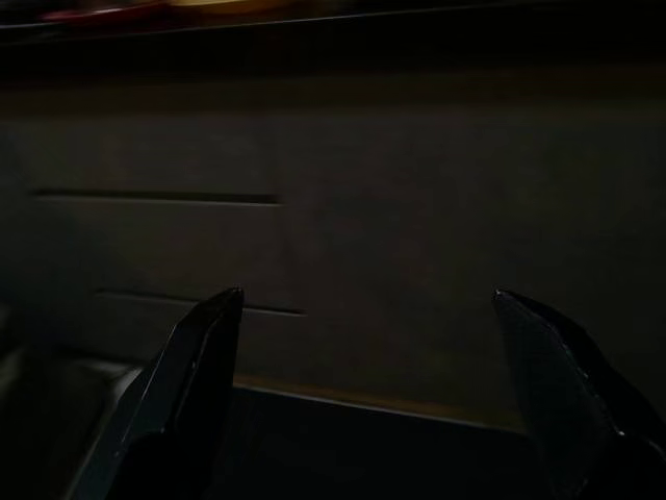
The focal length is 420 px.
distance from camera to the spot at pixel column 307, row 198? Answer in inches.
~25.7 inches.
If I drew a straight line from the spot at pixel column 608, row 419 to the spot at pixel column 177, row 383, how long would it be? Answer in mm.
~71 millimeters.
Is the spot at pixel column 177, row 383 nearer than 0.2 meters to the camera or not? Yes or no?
Yes.
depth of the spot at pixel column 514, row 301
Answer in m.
~0.100 meters.
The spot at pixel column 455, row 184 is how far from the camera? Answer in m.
~0.570 meters.
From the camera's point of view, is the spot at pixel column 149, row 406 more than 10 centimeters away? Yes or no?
No.
